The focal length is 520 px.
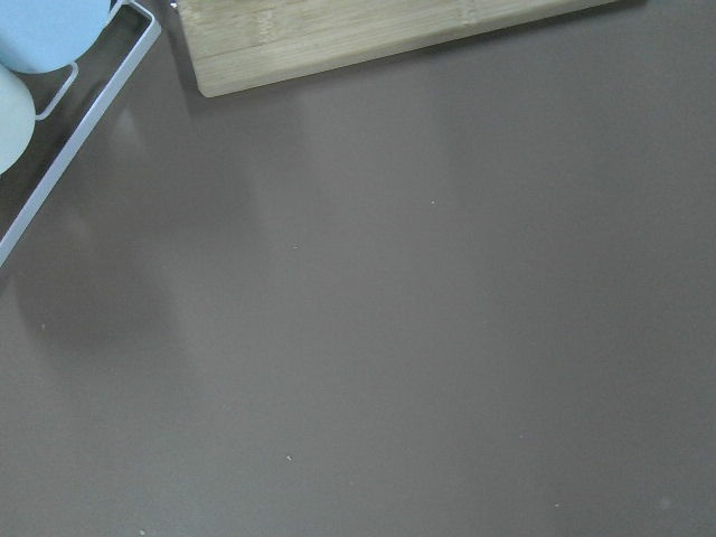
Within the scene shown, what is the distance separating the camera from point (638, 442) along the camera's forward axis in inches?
14.34

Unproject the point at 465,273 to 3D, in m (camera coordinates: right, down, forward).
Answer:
(0.074, 0.001, 0.360)

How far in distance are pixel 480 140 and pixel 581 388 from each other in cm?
18.7

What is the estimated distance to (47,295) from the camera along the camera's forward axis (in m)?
0.347

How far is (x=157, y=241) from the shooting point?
0.351 m

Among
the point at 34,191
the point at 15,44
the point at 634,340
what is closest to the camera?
the point at 15,44

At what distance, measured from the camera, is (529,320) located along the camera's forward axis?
0.362 metres

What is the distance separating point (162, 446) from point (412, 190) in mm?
242

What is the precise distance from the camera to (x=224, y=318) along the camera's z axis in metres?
0.352

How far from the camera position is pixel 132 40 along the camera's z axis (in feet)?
1.143

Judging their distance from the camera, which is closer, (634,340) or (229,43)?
(229,43)

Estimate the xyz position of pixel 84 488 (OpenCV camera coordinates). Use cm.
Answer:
(-18.3, 14.5, 34.6)

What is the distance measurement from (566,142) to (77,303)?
35.3 centimetres

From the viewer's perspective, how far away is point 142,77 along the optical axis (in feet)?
1.155

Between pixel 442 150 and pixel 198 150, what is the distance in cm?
16.7

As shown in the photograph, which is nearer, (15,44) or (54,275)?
(15,44)

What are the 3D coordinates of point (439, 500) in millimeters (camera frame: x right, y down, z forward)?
(55, 157, 357)

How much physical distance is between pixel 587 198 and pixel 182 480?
13.33 inches

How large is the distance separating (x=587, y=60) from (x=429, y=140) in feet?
0.418

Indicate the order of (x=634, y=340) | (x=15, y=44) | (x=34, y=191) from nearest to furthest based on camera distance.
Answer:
(x=15, y=44), (x=34, y=191), (x=634, y=340)

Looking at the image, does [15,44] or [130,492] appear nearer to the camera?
[15,44]

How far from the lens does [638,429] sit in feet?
1.196

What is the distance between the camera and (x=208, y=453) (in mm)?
350
